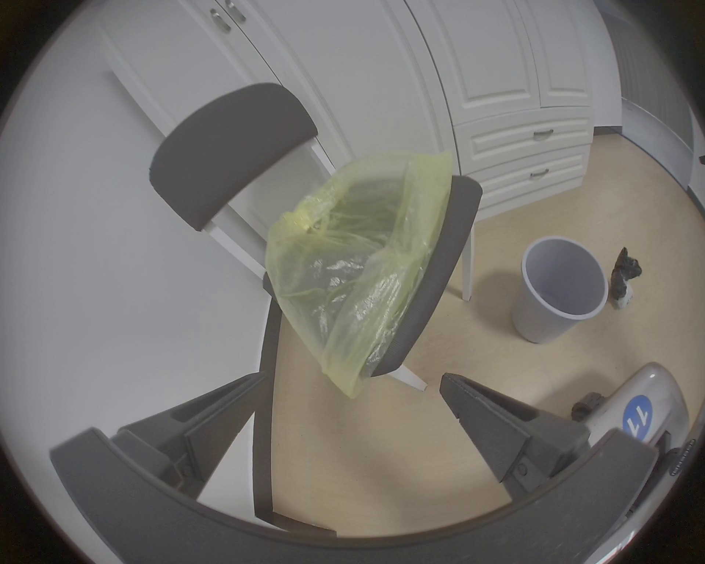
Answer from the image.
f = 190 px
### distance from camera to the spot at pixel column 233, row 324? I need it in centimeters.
70.7 centimeters.

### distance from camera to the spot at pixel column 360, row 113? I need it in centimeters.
42.3 centimeters.

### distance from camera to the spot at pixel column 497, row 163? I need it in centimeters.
52.3 centimeters.

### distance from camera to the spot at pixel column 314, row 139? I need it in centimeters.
42.7 centimeters.

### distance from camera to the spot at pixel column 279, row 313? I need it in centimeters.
97.4 centimeters.

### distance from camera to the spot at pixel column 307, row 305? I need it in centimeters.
22.4 centimeters.

